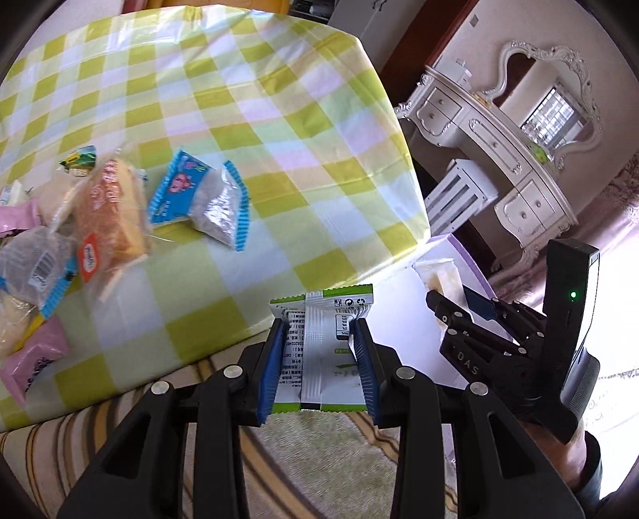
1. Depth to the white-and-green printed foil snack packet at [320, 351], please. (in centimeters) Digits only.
10.6
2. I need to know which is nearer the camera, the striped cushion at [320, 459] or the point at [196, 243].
striped cushion at [320, 459]
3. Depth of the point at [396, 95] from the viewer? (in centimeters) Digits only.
124.9
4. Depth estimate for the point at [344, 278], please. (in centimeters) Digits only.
22.4
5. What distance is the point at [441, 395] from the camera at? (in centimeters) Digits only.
6.6
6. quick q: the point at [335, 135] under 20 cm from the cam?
no
